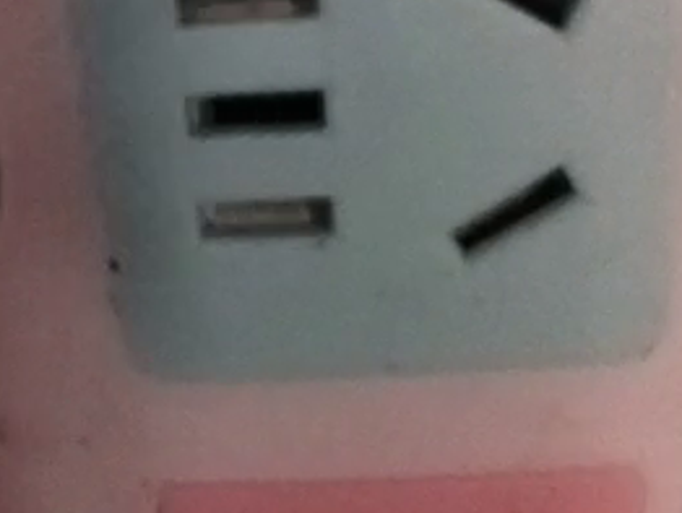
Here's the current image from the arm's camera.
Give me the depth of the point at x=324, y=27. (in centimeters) 4.7 centimeters
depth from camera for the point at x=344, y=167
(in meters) 0.050 meters
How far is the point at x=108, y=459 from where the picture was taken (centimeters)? 5.8 centimeters
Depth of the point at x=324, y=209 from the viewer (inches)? 2.0 inches
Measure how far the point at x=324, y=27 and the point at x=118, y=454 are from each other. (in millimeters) 30 millimeters
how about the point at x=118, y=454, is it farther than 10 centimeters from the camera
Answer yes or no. no
